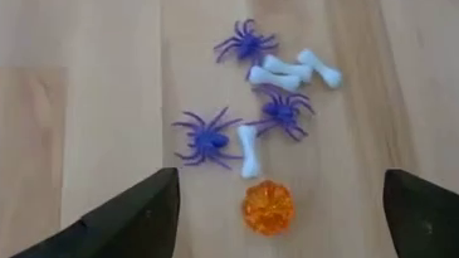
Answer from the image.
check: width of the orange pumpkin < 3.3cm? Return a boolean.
true

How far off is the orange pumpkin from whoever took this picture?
17.6cm

